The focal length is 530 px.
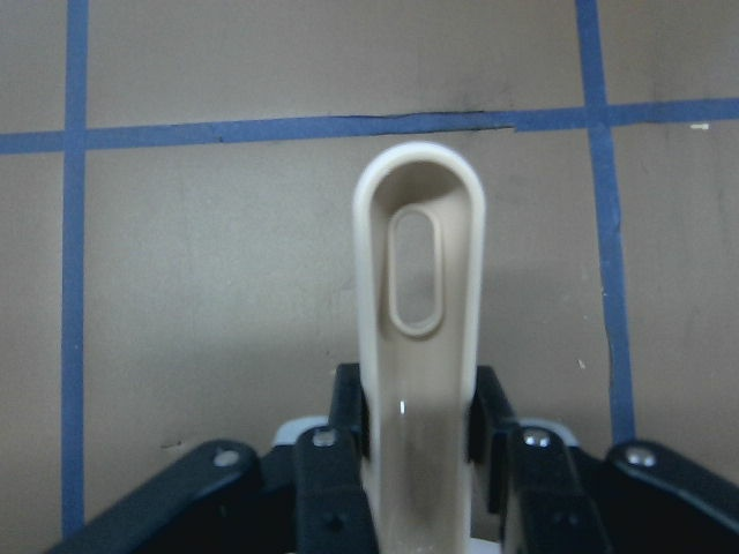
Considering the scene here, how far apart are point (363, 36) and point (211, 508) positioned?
0.222 m

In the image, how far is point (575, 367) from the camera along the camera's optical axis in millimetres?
228

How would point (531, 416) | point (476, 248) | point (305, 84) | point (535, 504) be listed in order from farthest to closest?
point (305, 84), point (531, 416), point (476, 248), point (535, 504)

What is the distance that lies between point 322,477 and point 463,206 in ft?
0.285

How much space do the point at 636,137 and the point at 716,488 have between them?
183mm

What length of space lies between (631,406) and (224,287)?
0.600ft

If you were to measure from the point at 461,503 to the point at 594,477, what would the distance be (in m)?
0.060

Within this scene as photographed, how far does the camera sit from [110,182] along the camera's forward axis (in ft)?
0.817

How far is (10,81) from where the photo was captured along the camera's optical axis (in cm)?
25.8

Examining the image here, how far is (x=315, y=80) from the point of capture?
0.822ft

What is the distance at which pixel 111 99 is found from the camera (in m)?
0.254

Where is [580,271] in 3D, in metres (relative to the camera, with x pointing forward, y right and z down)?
(0.232, 0.089, -0.002)

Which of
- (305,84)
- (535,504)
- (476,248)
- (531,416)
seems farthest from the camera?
(305,84)

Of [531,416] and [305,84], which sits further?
[305,84]

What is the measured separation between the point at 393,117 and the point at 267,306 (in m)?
0.104

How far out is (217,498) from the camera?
0.095 meters

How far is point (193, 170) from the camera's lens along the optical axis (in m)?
0.248

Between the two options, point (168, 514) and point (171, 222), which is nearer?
point (168, 514)

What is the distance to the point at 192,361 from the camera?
9.31 inches

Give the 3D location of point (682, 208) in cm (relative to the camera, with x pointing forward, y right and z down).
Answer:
(23.3, 13.5, -2.9)

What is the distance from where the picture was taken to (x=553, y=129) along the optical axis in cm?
23.9

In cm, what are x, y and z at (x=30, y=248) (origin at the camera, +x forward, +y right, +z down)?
(24.7, -15.9, -1.3)

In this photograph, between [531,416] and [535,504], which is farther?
[531,416]
